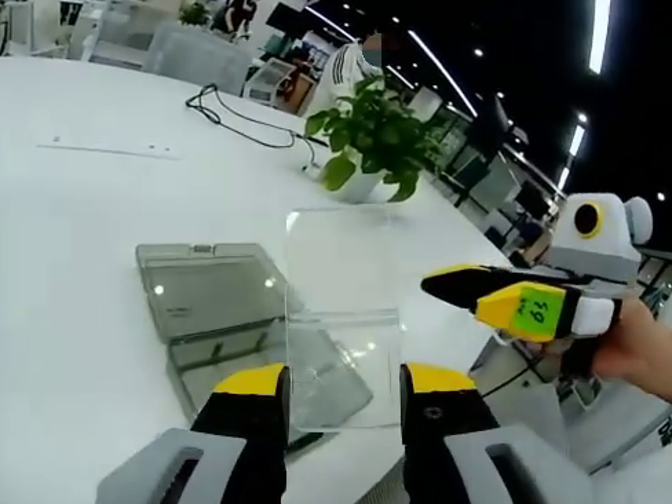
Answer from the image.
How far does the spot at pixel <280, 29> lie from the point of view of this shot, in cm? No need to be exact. 281 centimeters
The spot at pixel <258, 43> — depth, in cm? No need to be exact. 296 centimeters
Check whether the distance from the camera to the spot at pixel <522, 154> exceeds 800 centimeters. No
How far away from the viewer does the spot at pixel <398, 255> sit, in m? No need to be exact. 0.66 meters
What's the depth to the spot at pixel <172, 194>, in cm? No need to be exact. 38 centimeters
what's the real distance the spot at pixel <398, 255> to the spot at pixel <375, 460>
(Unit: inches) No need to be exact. 19 inches
